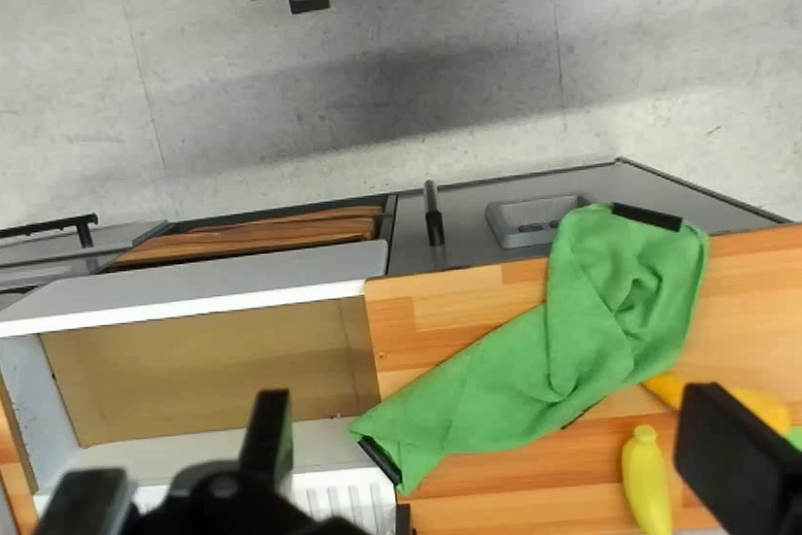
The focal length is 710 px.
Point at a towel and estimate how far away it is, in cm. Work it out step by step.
Position in the image: (597, 339)
Endpoints: (451, 454), (687, 223)
Apparent span = √((687 − 451)² + (454 − 223)²) = 330 px
True span ≈ 24.0 cm
Distance from the camera = focal length × true span / apparent span = 710 × 24.0 / 330 = 51.6 cm
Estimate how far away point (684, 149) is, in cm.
101.7
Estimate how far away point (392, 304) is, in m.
0.55
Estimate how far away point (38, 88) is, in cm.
106.9
